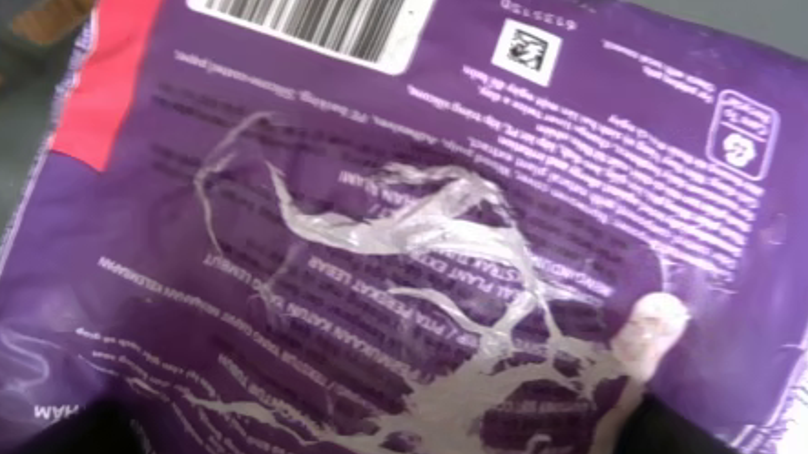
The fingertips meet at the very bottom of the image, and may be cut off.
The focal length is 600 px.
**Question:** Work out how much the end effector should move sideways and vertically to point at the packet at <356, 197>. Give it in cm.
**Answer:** 0.0 cm left, 4.1 cm up

